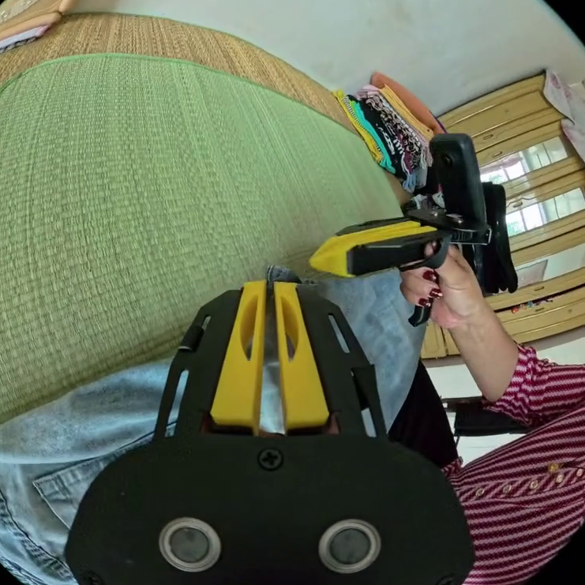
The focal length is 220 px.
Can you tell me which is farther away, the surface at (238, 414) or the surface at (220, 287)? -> The surface at (220, 287).
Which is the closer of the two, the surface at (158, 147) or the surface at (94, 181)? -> The surface at (94, 181).
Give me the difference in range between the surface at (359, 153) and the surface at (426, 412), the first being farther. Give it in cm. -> 19.9 cm.
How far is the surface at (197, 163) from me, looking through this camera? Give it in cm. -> 21.5 cm.
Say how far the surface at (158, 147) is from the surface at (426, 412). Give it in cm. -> 70.2 cm.
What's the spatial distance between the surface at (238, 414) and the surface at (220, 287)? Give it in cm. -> 16.6 cm.
